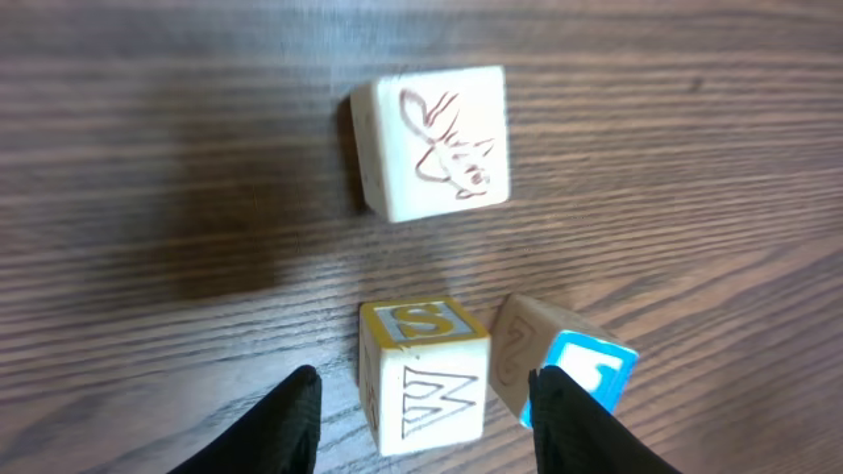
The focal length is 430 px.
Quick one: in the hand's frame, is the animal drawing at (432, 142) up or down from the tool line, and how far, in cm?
Up by 5 cm.

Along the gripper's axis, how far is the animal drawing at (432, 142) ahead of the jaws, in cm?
Around 2 cm.

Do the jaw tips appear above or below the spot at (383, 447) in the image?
Above.

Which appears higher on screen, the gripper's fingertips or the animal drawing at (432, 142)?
The animal drawing at (432, 142).

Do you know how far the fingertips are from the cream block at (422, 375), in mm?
Around 7 mm.

